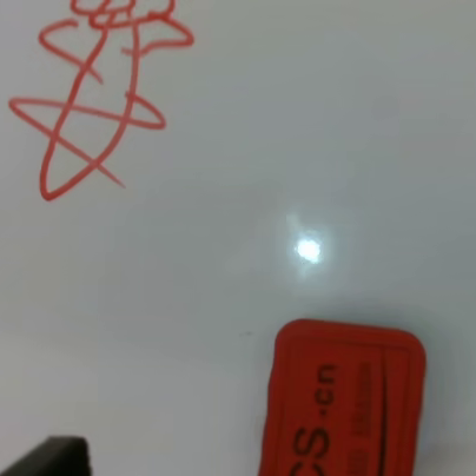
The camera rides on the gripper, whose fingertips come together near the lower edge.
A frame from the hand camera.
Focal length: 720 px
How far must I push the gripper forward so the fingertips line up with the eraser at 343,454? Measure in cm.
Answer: 11.7 cm
